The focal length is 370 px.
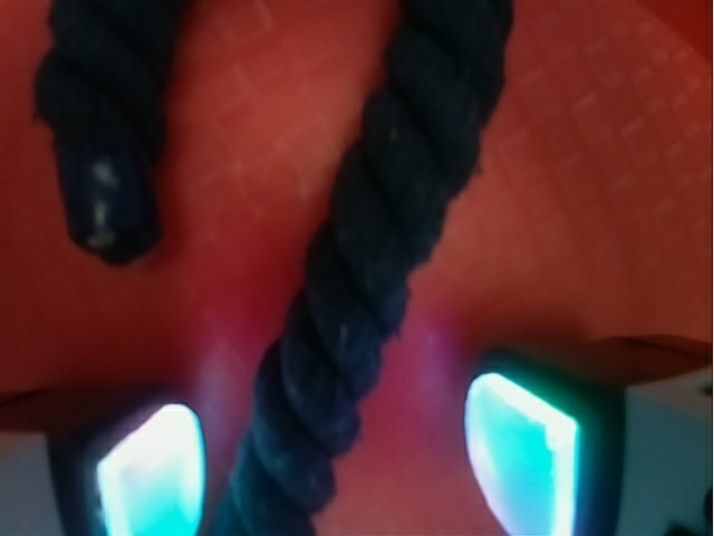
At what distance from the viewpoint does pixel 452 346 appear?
0.246 ft

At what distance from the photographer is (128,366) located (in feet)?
0.24

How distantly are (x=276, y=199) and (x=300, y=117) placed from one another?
0.02 metres

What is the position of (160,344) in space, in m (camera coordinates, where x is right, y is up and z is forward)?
(-0.036, -0.014, 0.073)

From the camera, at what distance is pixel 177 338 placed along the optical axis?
0.240 feet

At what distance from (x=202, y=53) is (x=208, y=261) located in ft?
0.13

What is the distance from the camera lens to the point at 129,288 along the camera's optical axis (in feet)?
0.23

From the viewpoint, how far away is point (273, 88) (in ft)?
0.23

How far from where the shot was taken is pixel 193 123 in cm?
6.9

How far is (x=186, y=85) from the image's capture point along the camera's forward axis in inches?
2.68

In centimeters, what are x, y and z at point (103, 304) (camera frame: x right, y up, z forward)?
(-4.7, -0.6, 7.1)

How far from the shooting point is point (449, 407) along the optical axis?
0.08m

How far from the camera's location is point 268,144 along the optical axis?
0.231ft

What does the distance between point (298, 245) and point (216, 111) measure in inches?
1.18

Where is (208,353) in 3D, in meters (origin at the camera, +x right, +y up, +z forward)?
(-0.027, -0.016, 0.074)

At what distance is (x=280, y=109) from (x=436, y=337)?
0.179ft
